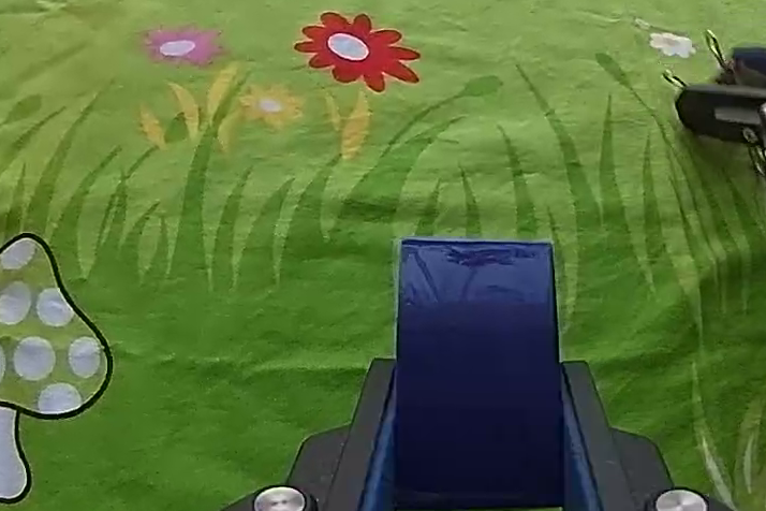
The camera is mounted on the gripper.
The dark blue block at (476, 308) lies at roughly 11.3 centimeters from the camera.
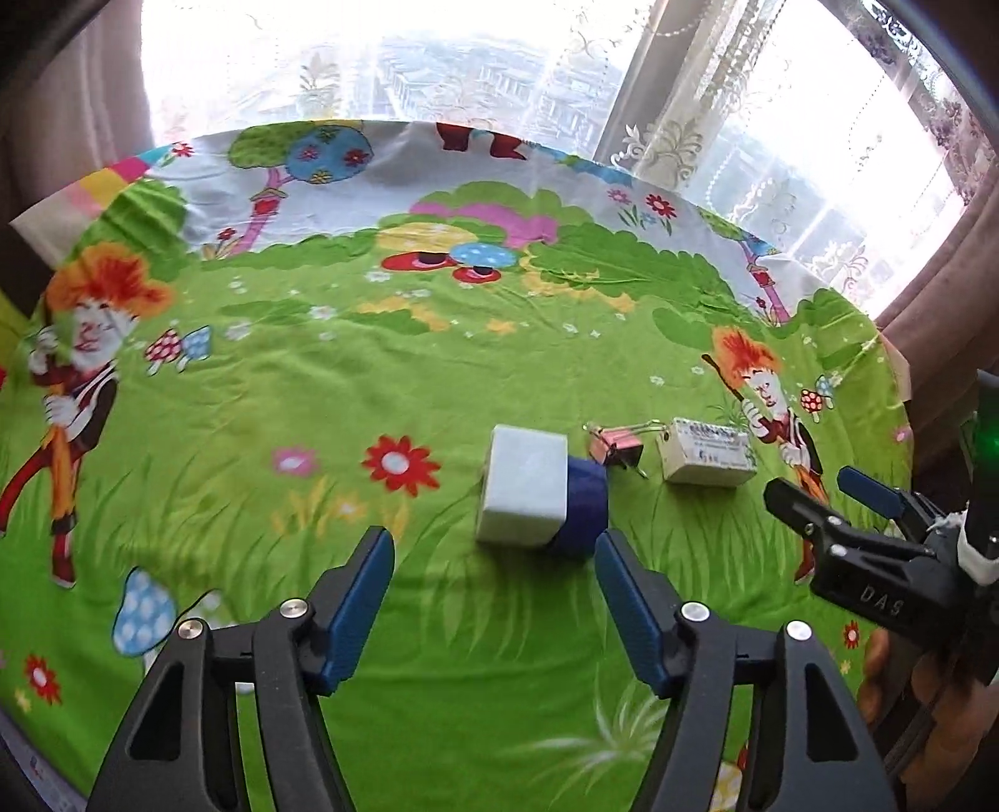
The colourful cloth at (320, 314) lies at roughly 23.7 centimeters from the camera.
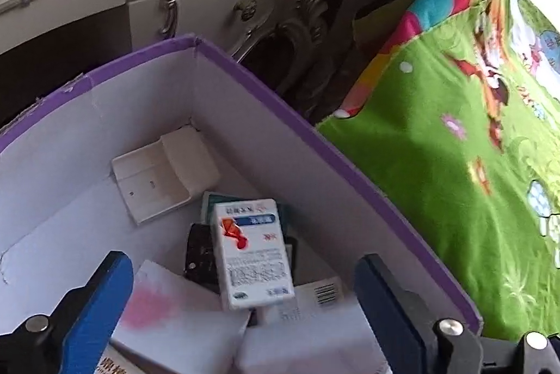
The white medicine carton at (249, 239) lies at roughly 20.7 centimeters from the camera.
